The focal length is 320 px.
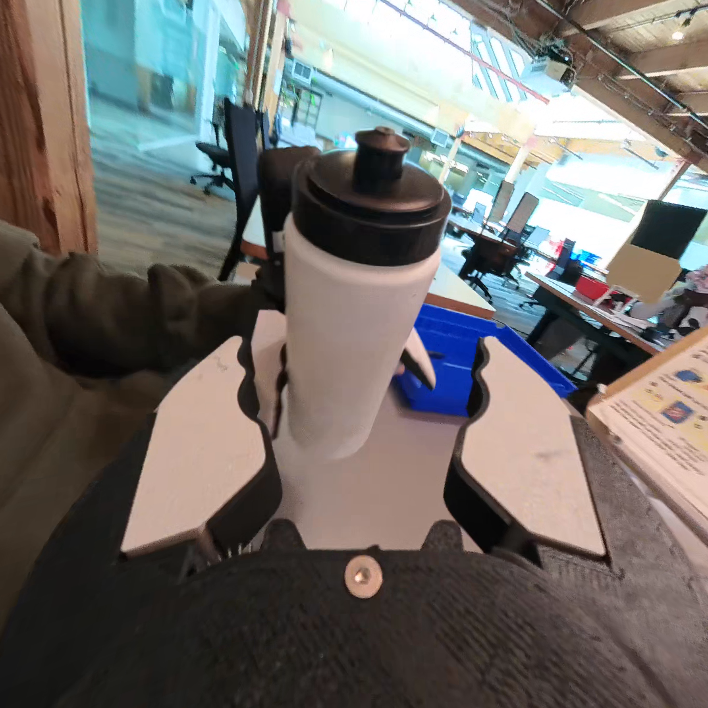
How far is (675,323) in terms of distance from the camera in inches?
76.23

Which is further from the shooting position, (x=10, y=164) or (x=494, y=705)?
(x=10, y=164)

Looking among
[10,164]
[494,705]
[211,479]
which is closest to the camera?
[494,705]

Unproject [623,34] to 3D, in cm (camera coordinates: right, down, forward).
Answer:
(358.5, -423.1, 412.1)

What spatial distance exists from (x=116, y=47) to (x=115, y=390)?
5911 millimetres

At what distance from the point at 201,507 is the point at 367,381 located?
11.7 cm

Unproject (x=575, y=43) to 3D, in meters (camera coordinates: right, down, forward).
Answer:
(3.055, -4.256, 4.282)

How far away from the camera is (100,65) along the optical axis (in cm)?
406.4

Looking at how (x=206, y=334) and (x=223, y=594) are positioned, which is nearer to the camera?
(x=223, y=594)

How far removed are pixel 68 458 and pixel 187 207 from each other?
12.014 feet

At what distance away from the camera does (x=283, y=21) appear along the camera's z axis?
4.956 metres

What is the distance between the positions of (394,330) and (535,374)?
0.206 ft

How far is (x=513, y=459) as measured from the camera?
7.2cm

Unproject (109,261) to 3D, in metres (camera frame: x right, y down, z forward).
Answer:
(-1.441, -0.548, 1.939)

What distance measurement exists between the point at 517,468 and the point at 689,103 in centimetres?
778.3

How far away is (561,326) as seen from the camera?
8.336 ft

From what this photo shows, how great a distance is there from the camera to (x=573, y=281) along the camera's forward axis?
3.997m

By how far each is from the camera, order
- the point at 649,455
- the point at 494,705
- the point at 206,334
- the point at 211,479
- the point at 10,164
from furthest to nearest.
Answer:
the point at 10,164 → the point at 649,455 → the point at 206,334 → the point at 211,479 → the point at 494,705

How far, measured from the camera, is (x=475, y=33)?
181.42 inches

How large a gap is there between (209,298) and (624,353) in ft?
6.652

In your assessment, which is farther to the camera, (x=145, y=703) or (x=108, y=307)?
(x=108, y=307)

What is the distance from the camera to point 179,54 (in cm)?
475.1

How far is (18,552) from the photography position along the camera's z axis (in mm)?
175
